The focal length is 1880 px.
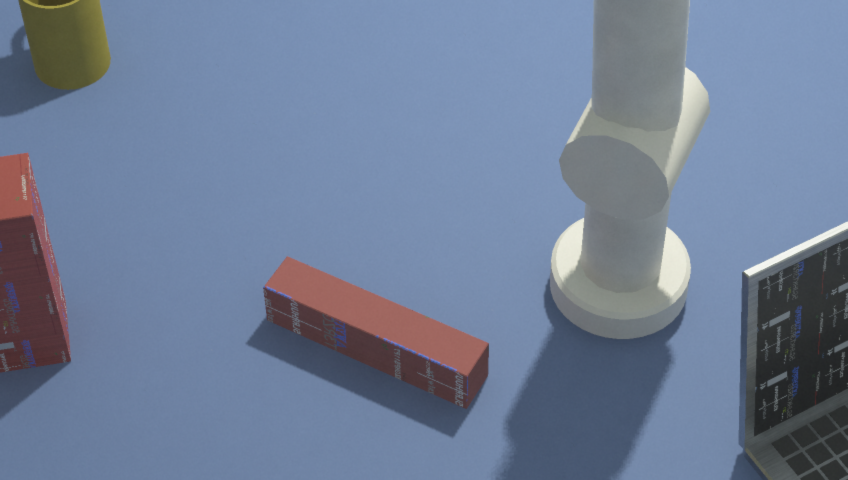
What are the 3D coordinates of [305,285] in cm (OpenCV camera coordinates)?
(-9.8, 3.8, 155.6)

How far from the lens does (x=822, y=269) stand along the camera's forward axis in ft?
4.619

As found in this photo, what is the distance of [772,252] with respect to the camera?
163.4 cm

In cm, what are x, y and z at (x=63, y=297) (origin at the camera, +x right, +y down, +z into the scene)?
(-30.5, 4.9, 158.7)

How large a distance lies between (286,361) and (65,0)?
449 mm

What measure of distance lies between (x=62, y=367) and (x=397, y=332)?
284 mm

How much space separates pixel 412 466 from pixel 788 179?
1.487ft

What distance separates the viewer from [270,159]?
1.709 metres

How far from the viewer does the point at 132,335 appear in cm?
158.3

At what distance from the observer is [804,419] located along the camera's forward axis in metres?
1.508

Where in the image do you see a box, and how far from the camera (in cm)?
[377,332], 152.4 cm

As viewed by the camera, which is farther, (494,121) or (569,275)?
(494,121)

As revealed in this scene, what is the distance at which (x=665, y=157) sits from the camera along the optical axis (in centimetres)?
141.4

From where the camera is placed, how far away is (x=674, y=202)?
1672 millimetres

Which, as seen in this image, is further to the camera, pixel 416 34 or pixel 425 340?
pixel 416 34

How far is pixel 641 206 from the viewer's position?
1447 mm

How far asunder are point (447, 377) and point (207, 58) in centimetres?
46.0

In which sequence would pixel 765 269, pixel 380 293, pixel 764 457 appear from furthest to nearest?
pixel 380 293 > pixel 764 457 > pixel 765 269
